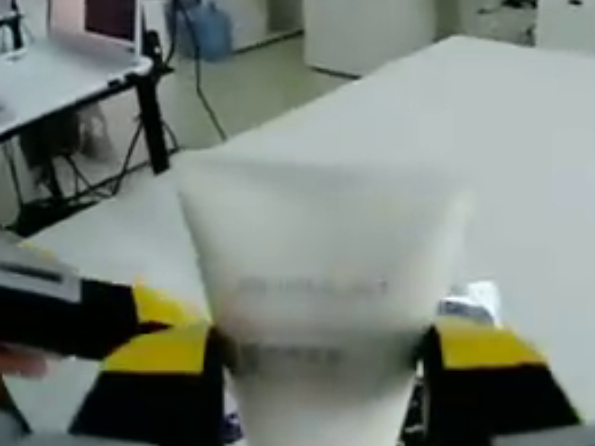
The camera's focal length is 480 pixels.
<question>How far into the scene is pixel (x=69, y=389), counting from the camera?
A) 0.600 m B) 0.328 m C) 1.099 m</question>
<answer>B</answer>
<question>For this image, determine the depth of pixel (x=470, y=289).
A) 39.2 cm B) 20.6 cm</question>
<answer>A</answer>
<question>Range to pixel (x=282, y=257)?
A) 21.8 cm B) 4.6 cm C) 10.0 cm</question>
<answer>C</answer>
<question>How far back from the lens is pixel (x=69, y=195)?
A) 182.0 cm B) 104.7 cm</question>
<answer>A</answer>
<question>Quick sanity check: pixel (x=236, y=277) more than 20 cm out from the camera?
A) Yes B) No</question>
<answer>B</answer>
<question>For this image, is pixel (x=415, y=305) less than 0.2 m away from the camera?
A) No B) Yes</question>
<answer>B</answer>
